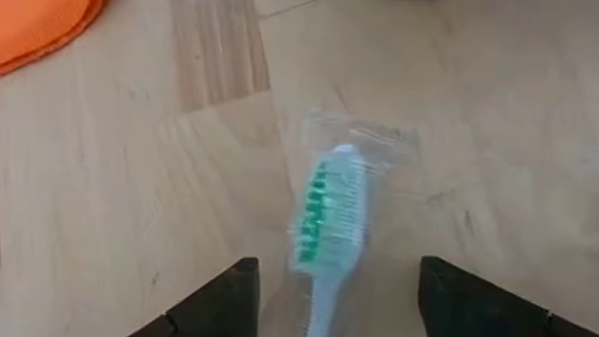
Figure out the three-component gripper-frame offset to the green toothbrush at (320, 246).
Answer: Left by 0.2 in, up by 0.2 in, forward by 0.2 in.
